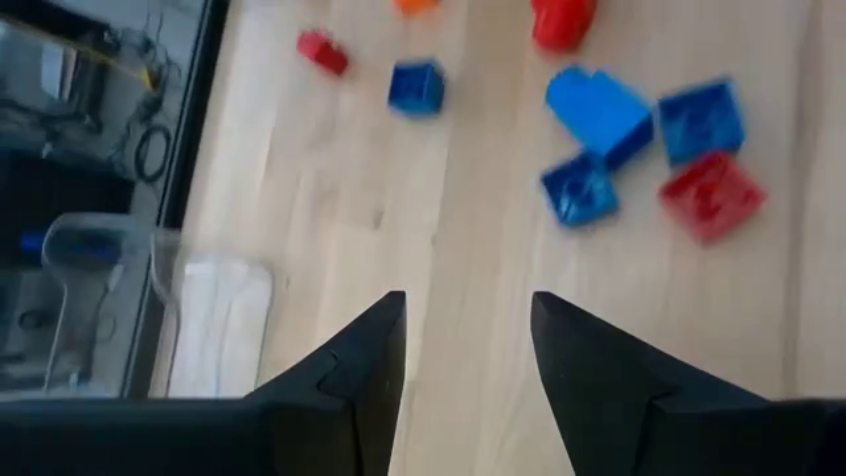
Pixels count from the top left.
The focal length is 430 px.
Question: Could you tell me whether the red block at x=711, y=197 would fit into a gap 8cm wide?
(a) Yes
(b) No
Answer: (a) Yes

